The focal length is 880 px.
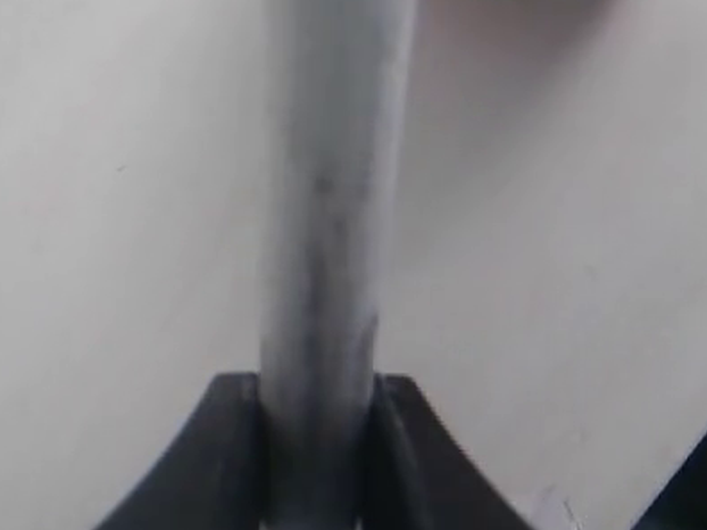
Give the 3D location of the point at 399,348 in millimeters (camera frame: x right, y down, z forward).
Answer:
(18, 34, 360)

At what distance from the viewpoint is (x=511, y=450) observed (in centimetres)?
35.3

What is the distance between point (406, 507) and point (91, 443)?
1.029ft

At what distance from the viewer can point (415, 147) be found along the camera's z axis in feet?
1.190

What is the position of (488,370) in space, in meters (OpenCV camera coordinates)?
(0.053, 0.041, 0.355)

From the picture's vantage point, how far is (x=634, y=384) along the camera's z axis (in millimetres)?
349

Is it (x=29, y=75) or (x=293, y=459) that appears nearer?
(x=293, y=459)

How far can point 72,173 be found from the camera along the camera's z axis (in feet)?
1.247

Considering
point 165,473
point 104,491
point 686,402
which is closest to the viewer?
point 165,473

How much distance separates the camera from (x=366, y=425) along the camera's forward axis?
107 mm

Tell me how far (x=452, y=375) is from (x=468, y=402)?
12mm

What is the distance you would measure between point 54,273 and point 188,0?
133 millimetres

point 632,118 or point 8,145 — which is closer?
point 632,118

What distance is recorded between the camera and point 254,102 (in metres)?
0.372

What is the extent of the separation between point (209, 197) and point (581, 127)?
0.156 m

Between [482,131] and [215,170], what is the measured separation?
0.374 feet

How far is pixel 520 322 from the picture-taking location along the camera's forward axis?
0.355 metres

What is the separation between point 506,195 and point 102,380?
0.610ft

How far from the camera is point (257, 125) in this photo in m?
0.372

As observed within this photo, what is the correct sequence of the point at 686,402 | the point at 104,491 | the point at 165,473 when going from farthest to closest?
the point at 104,491 > the point at 686,402 > the point at 165,473

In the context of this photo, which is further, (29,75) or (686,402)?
(29,75)

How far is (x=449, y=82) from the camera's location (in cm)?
36.3

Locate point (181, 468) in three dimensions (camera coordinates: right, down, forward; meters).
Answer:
(-0.018, 0.021, 0.091)
